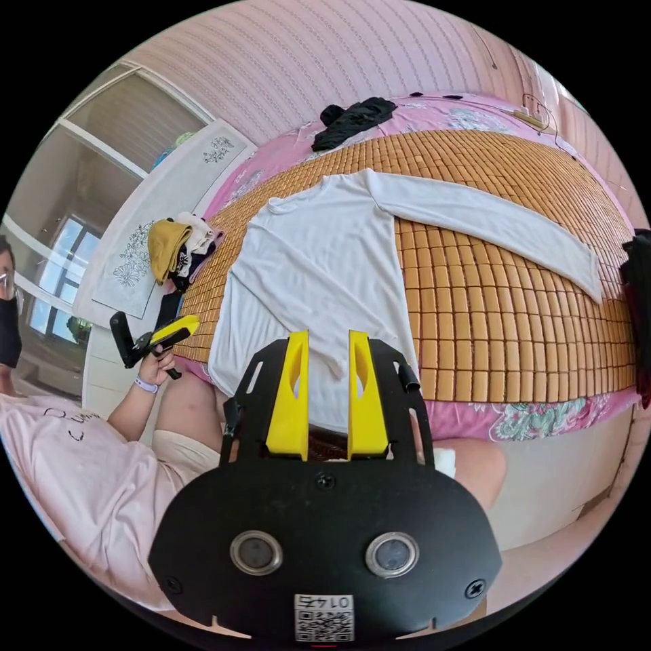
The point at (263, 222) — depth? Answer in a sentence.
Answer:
I'd estimate 53.5 cm.
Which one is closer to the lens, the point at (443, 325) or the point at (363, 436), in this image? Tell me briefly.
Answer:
Closer: the point at (363, 436)
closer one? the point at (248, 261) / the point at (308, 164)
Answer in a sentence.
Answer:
The nearer one is the point at (248, 261).
